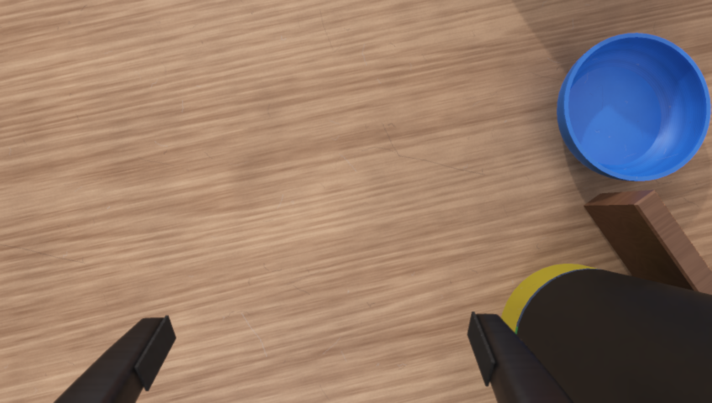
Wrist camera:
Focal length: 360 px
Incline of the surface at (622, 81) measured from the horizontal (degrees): 0
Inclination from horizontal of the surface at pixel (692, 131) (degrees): 79
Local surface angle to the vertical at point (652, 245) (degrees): 0
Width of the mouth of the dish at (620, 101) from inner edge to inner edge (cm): 6
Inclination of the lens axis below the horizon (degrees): 88
